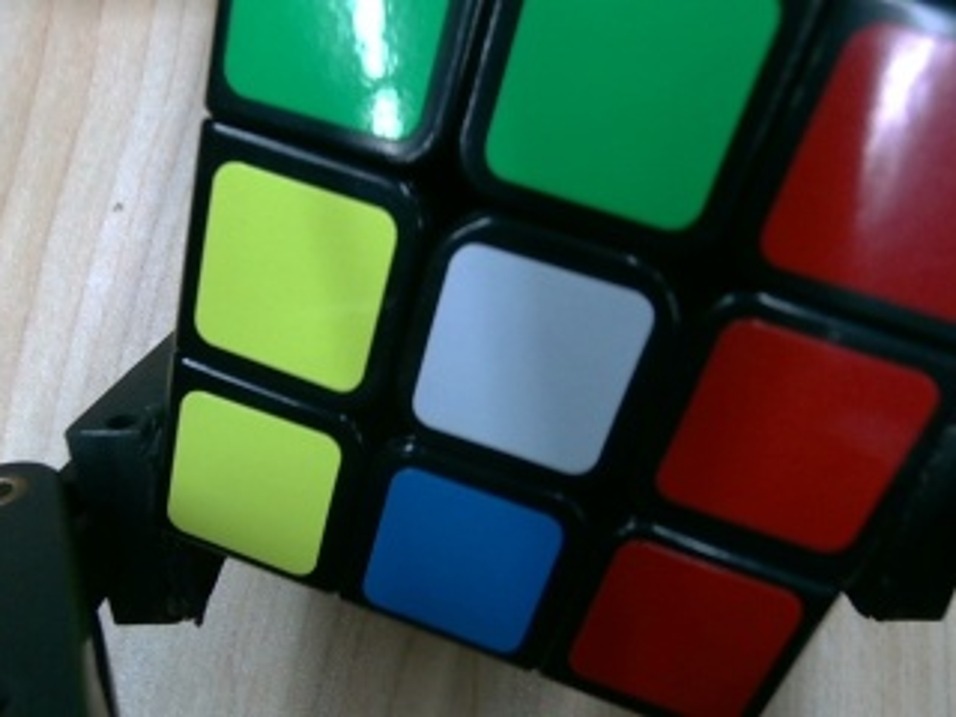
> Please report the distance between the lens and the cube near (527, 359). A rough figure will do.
44 millimetres from the camera.
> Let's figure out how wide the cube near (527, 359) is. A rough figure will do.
roughly 14 millimetres
